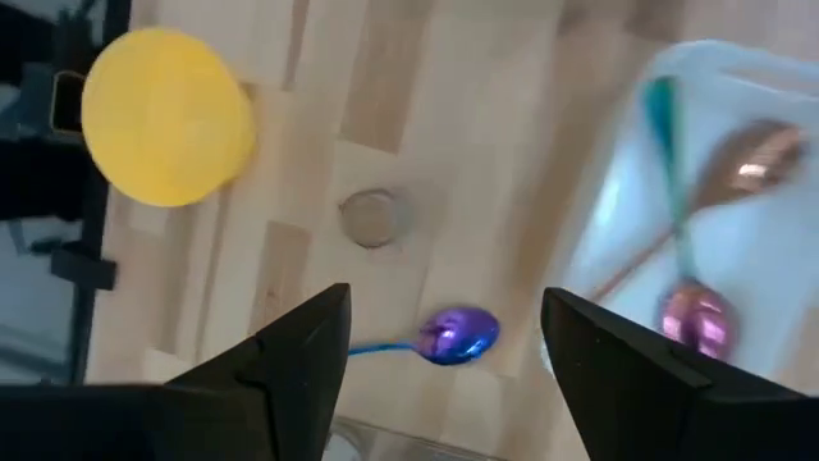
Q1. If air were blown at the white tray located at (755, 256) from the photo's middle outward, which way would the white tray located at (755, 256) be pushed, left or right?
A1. right

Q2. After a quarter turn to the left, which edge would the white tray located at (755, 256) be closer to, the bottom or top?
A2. top

